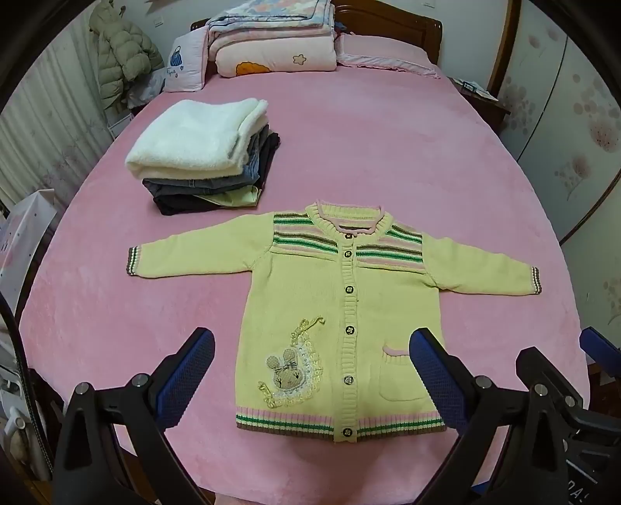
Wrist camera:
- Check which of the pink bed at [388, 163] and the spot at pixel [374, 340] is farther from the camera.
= pink bed at [388, 163]
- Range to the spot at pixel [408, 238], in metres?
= 0.412
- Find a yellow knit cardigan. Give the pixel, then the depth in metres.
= [310, 295], 0.360 m
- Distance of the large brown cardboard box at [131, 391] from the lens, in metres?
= large brown cardboard box not found
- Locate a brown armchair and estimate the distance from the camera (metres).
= brown armchair not visible
